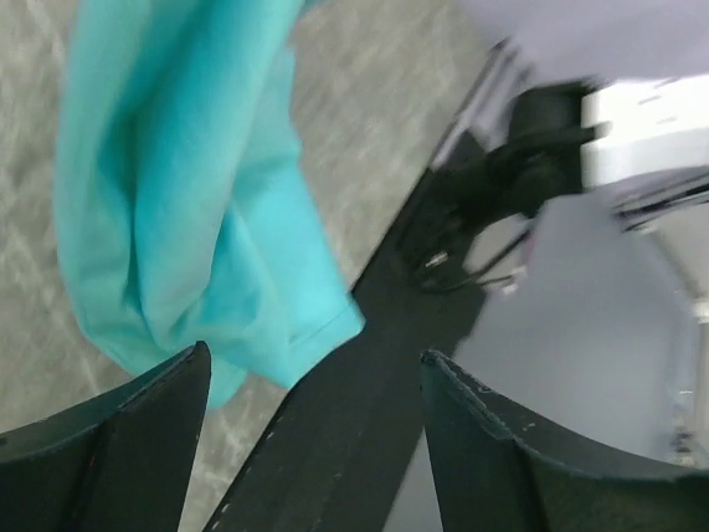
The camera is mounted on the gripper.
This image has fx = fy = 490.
> Camera distance of the cloth at (190, 233)? I need it in cm. A rough figure will do.
about 22 cm
> To grab the cloth at (190, 233), do I steer left or right?
left
